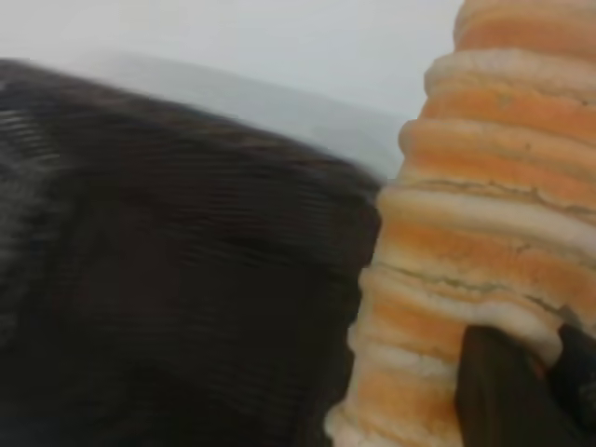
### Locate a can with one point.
Not in the image

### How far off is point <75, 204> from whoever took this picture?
Approx. 0.382 meters

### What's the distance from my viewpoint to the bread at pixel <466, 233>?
Approx. 0.134 meters

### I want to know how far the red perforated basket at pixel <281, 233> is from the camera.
No red perforated basket in this image

